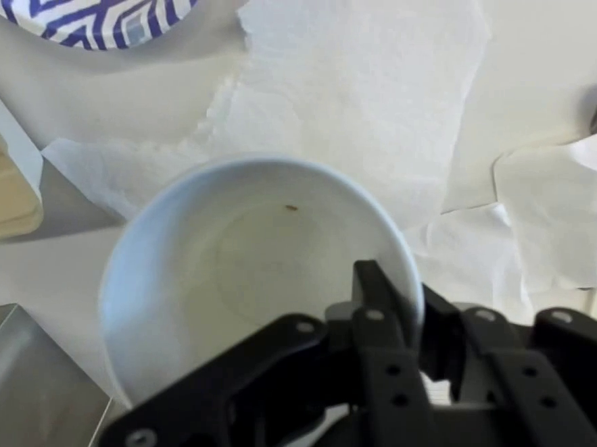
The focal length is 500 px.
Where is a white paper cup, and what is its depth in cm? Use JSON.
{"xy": [237, 252], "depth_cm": 20.8}
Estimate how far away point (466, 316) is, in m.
0.125
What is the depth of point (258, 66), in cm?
28.3
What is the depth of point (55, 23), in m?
0.254
